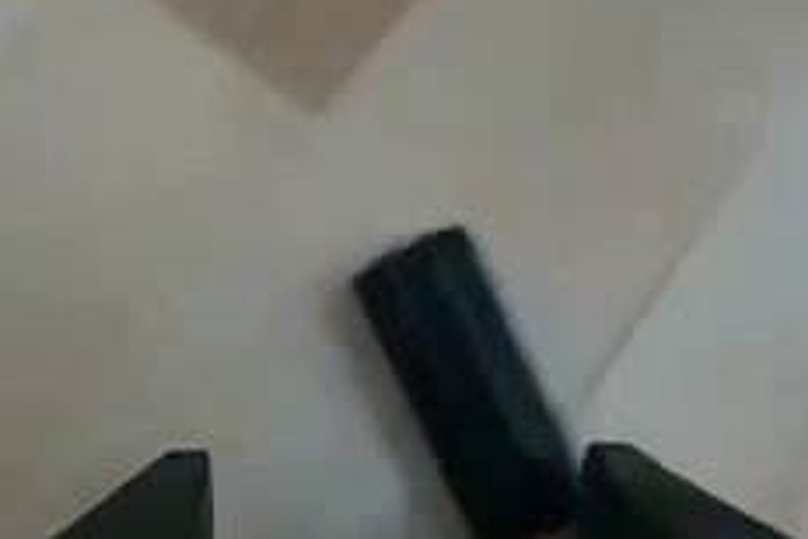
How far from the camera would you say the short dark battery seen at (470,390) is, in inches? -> 4.8 in
